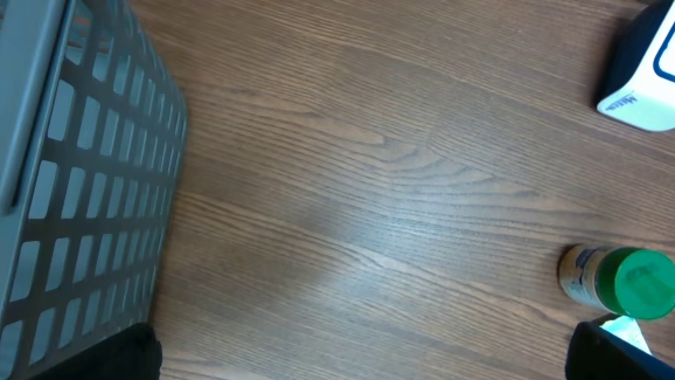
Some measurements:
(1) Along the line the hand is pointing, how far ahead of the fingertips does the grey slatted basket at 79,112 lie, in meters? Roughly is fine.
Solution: 0.10 meters
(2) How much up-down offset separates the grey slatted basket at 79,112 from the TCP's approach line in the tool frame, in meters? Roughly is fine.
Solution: Up: 0.04 meters
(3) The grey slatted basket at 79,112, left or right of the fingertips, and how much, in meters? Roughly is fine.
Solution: Left: 0.12 meters
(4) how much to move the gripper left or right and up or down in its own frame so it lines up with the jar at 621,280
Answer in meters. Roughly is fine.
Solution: Right: 0.25 meters; down: 0.13 meters
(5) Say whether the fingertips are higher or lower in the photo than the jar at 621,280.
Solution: Lower
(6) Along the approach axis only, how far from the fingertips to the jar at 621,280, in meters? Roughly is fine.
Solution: 0.21 meters
